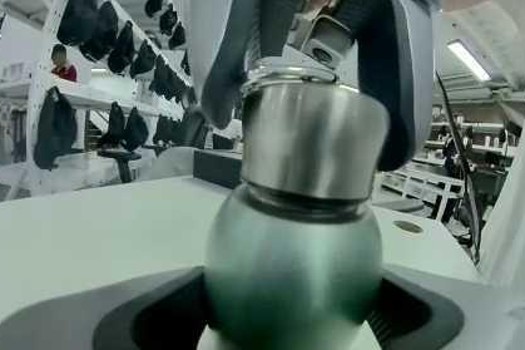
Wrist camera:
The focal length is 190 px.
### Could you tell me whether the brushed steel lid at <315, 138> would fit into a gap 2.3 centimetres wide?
No.

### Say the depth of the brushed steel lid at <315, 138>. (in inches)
The brushed steel lid at <315, 138> sits about 2.4 inches away.

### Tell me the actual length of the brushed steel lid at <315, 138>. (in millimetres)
It's 54 millimetres long.

